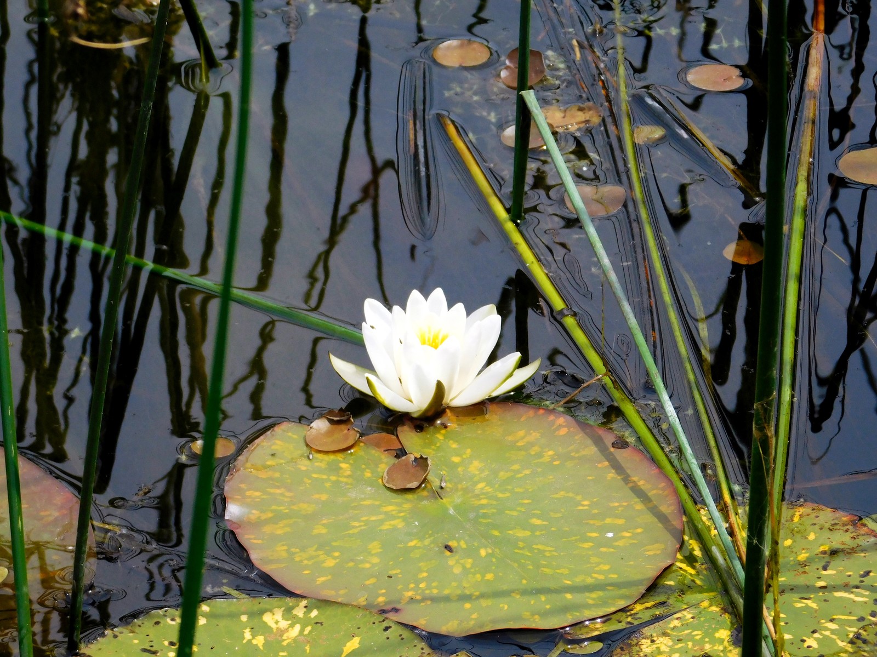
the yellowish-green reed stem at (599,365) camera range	64.7 cm
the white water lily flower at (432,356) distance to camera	61.4 cm
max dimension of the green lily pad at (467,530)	22.3 cm
